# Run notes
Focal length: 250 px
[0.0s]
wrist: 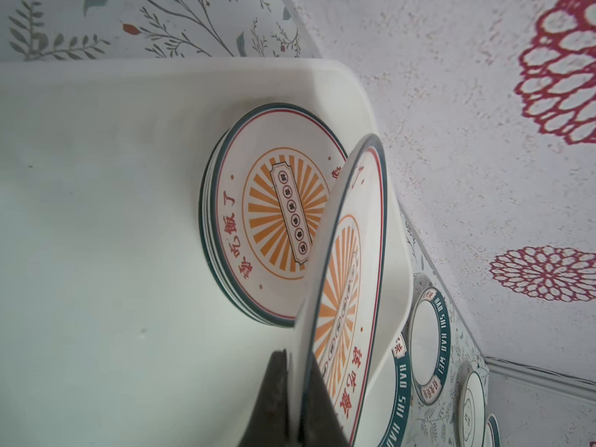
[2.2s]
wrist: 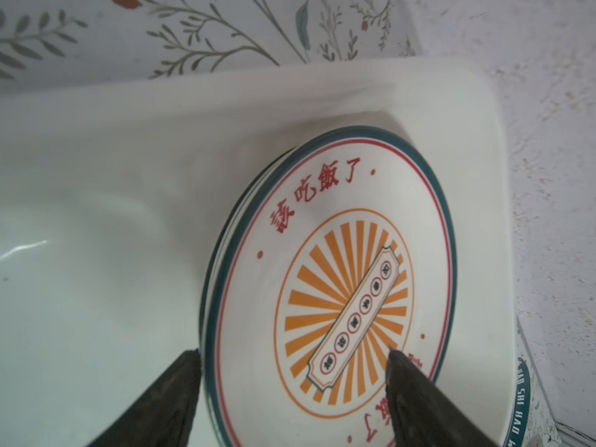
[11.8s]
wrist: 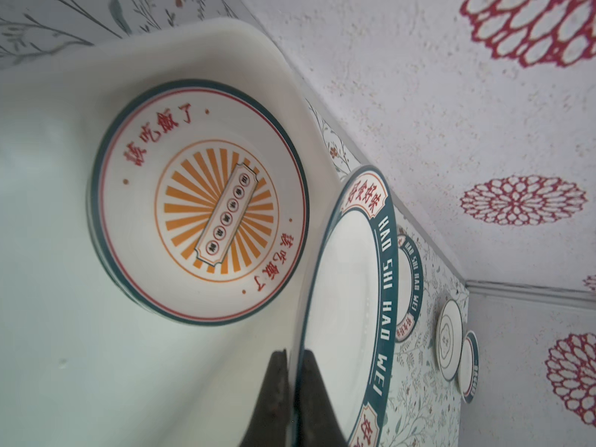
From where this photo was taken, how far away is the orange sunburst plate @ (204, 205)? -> 7.9 inches.
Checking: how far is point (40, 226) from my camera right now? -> 6.0 inches.
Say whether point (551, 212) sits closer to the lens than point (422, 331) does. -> Yes.
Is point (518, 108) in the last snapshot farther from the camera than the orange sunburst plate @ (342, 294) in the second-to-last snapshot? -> Yes.
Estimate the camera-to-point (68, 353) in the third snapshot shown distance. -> 6.3 inches.
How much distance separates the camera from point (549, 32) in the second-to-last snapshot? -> 7.6 inches.
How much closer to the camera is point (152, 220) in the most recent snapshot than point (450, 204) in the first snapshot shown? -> 10.6 inches.
